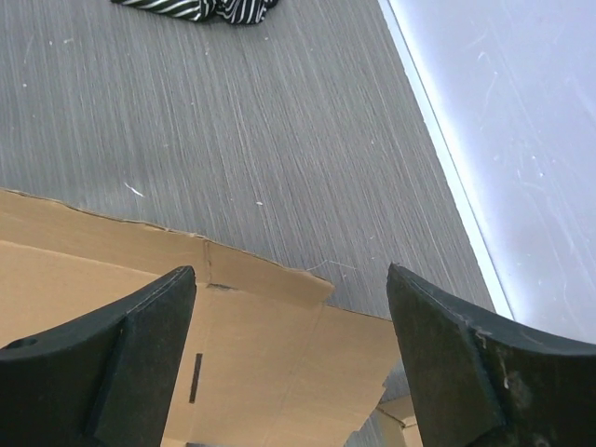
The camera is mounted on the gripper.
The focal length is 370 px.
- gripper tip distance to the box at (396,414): 9 in
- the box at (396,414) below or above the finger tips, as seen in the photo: below
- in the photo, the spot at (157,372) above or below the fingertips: below
